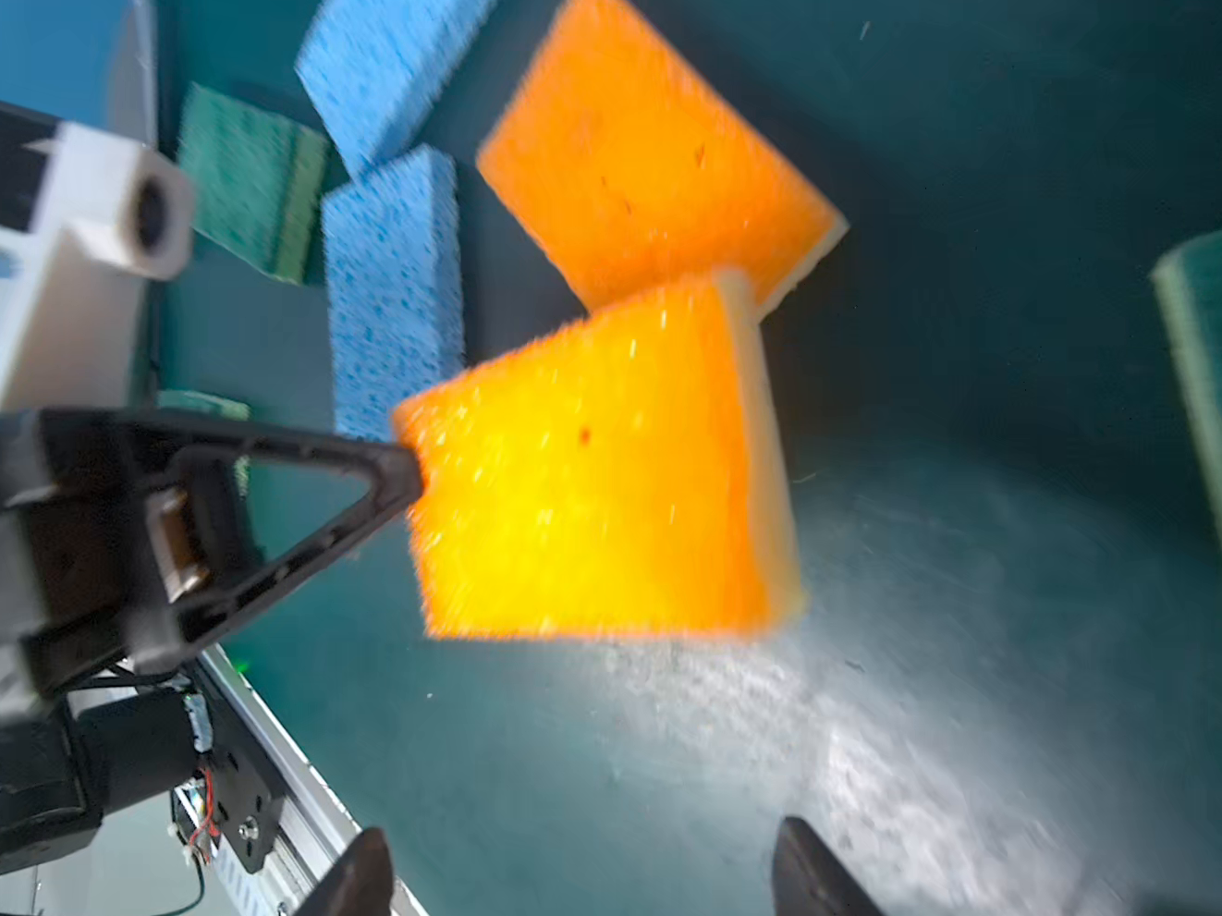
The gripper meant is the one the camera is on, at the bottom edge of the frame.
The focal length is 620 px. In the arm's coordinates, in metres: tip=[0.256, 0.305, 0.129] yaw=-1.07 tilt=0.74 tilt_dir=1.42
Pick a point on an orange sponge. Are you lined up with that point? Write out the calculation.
Orange sponge: at (604, 509)
Spot straight below the gripper: (800, 675)
Error right in the picture ≈ -0.028 m
Error up in the picture ≈ 0.049 m
Picture right, in the arm's axes = (cos(yaw), sin(yaw)) = (cos(-1.07), sin(-1.07)) = (0.480, -0.877)
Picture up, in the arm's axes = (-sin(yaw), cos(yaw)) = (0.877, 0.480)
Move = error right × picture right + error up × picture up = -0.028 × (0.480, -0.877) + 0.049 × (0.877, 0.480) = (0.030, 0.048) m
Target = tip + move = (0.256, 0.305) + (0.030, 0.048) = (0.286, 0.353) m
Distance to move = √(0.030² + 0.048²) = 0.057 m
Lined up (within 0.02 m)? 0.057 ≥ 0.02, so no
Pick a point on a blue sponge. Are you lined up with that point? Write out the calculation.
Blue sponge: at (394, 213)
Spot straight below the gripper: (800, 675)
Error right in the picture ≈ -0.172 m
Error up in the picture ≈ 0.166 m
Picture right, in the arm's axes = (cos(yaw), sin(yaw)) = (cos(-1.07), sin(-1.07)) = (0.480, -0.877)
Picture up, in the arm's axes = (-sin(yaw), cos(yaw)) = (0.877, 0.480)
Move = error right × picture right + error up × picture up = -0.172 × (0.480, -0.877) + 0.166 × (0.877, 0.480) = (0.063, 0.231) m
Target = tip + move = (0.256, 0.305) + (0.063, 0.231) = (0.319, 0.536) m
Distance to move = √(0.063² + 0.231²) = 0.239 m
Lined up (within 0.02 m)? 0.239 ≥ 0.02, so no
